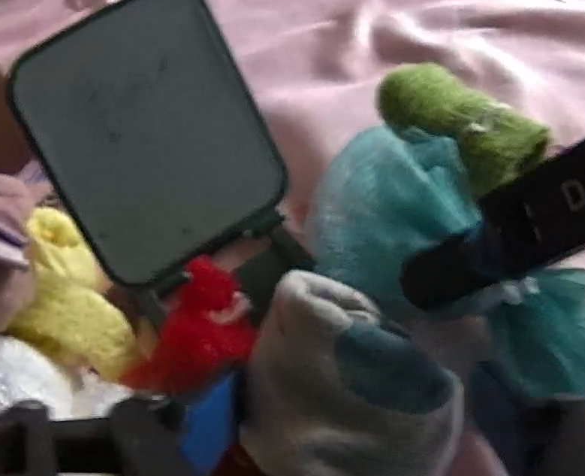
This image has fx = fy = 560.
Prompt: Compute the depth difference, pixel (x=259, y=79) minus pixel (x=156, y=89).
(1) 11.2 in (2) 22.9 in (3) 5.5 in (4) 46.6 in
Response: 3

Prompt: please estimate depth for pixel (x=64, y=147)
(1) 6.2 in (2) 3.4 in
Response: 1

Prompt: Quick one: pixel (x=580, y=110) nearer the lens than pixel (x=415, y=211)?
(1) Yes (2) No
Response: 2

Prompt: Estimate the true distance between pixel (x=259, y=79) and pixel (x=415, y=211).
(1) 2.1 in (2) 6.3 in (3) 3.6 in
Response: 2

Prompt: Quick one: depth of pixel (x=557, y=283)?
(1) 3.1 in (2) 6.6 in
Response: 2

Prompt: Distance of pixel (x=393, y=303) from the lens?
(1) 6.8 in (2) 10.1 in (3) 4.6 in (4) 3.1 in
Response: 1

